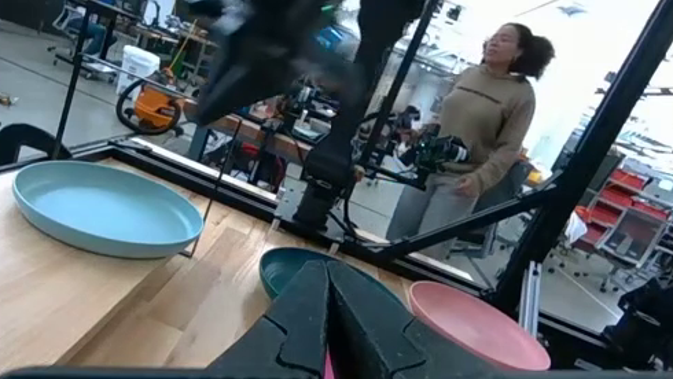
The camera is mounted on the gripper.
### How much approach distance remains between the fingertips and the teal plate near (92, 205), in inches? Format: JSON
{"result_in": 13.5}

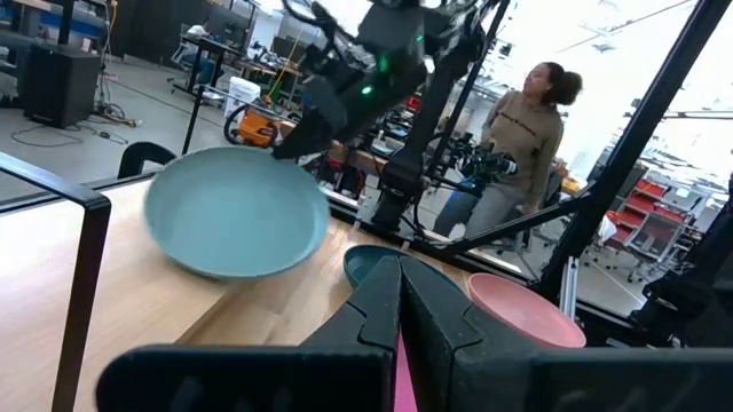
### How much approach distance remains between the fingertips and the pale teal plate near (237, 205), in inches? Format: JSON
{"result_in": 12.6}

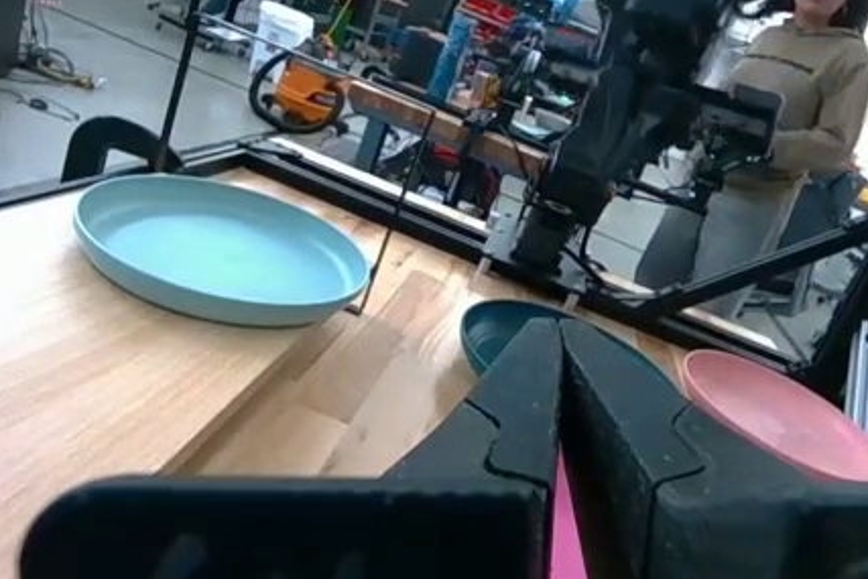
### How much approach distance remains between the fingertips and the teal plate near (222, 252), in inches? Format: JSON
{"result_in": 12.9}

